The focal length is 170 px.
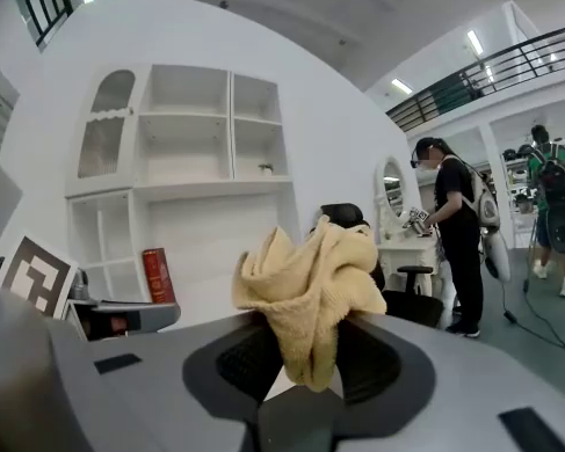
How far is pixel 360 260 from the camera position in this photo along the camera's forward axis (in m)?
0.093

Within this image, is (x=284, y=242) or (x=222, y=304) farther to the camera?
(x=222, y=304)

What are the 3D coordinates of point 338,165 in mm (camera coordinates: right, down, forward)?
(428, -484, 1274)

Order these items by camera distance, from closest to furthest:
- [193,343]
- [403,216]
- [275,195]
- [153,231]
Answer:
[193,343], [153,231], [275,195], [403,216]

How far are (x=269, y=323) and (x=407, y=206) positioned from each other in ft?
6.835

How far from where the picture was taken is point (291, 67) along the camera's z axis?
1.185m

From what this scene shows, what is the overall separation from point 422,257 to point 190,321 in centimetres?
143.6

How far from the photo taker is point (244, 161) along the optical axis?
101.2 centimetres

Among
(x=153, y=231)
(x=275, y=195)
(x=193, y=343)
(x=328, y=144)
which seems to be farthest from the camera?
(x=328, y=144)

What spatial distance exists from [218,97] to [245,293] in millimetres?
1216

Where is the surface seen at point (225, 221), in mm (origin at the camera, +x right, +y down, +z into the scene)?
(-315, -22, 965)

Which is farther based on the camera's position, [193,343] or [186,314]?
[186,314]

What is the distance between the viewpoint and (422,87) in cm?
247.0

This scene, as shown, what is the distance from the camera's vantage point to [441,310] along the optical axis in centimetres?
68.4

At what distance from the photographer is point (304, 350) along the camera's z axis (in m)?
0.084

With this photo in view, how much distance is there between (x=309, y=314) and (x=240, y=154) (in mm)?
1072

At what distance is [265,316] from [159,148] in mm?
1082

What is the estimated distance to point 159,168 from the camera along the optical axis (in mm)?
819

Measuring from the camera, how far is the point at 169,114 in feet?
2.069

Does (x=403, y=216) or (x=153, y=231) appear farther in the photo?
(x=403, y=216)

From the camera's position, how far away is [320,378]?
0.297 feet

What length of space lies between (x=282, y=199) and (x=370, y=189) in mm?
910

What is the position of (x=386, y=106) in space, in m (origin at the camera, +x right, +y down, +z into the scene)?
(2.485, -3.043, 3.308)
